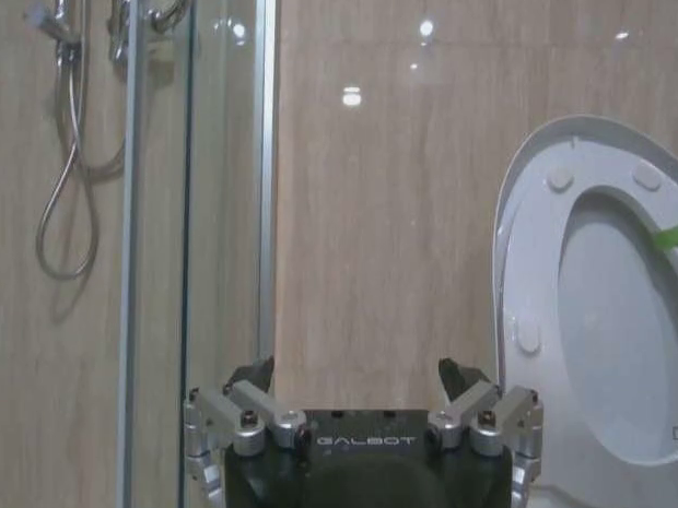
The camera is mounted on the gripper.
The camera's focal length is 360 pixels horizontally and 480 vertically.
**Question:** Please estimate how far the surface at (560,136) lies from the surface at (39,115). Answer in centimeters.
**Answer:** About 118.9 cm

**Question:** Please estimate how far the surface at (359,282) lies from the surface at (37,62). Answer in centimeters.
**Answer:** About 92.5 cm

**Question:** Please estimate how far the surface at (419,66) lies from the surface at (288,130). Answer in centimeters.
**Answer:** About 34.5 cm

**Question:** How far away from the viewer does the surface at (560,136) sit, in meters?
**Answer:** About 0.600 m

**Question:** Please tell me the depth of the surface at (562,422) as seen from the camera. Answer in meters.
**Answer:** About 0.473 m

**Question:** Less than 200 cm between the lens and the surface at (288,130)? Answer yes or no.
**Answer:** Yes

